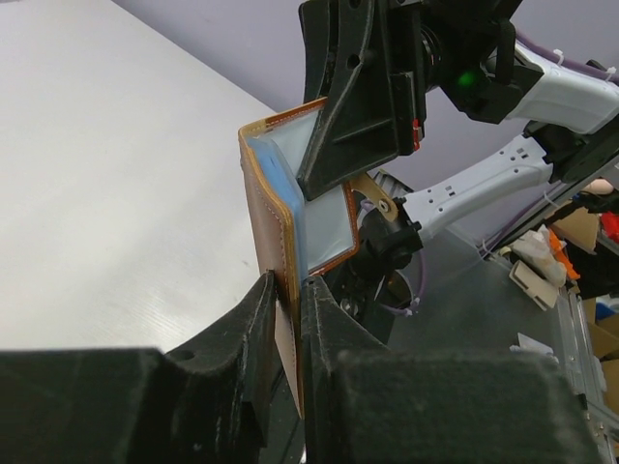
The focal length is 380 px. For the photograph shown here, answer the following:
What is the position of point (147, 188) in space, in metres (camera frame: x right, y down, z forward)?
(-0.244, -0.071, 0.559)

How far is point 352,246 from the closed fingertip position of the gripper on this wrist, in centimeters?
10.1

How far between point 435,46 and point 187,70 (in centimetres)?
65.3

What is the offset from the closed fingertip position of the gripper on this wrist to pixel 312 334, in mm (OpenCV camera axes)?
(7, 4, -62)

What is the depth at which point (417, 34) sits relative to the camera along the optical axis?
0.729 ft

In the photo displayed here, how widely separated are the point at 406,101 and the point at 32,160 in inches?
20.24

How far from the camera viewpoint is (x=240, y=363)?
2.67 inches

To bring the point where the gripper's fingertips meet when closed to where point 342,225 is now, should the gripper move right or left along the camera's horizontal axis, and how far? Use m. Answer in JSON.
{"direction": "right", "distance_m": 0.026}

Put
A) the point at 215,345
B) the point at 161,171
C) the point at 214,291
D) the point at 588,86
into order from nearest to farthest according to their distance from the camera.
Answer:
the point at 215,345 → the point at 588,86 → the point at 214,291 → the point at 161,171

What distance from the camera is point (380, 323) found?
601 millimetres

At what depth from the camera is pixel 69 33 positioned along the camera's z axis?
686mm

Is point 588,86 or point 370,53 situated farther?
point 588,86

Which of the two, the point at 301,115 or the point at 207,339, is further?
the point at 301,115

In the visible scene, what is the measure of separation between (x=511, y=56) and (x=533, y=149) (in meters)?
0.244

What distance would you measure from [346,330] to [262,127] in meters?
0.131

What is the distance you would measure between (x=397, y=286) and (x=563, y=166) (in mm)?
311

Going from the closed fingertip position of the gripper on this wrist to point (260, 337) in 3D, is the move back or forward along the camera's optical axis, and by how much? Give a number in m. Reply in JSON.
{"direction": "back", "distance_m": 0.060}

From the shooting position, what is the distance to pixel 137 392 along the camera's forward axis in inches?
1.35

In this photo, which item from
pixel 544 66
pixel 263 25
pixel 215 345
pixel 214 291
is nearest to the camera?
pixel 215 345

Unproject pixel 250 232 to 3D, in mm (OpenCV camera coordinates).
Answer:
(-97, -7, 596)

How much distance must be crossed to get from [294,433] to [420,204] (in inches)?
13.39

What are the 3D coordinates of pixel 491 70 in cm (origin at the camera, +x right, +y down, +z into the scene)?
(14.6, -13.6, 30.5)

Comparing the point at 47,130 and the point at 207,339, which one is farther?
the point at 47,130

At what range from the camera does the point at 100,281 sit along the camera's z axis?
1.473 ft

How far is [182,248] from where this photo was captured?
52.6 centimetres

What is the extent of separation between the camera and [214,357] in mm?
72

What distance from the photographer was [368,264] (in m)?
0.588
